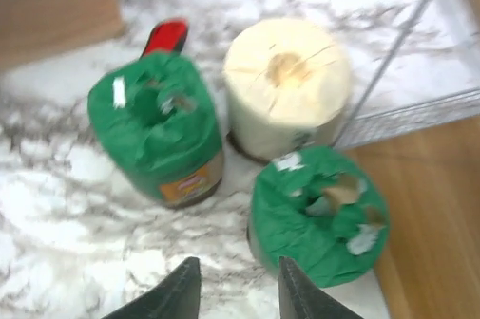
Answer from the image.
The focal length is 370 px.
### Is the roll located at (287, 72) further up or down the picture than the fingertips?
up

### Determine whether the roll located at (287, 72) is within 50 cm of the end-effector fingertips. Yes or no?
yes

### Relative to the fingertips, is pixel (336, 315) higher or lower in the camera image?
lower

